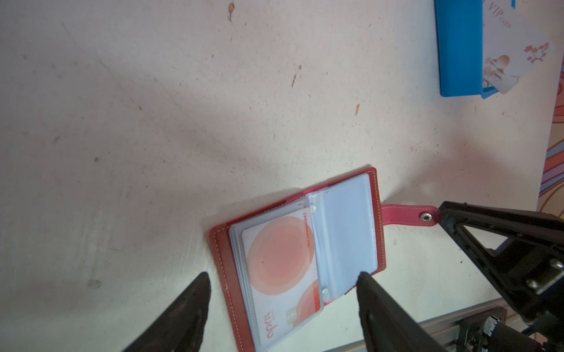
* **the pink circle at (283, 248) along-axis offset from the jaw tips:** 0.04 meters
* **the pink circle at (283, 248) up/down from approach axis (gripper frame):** down by 0.02 meters
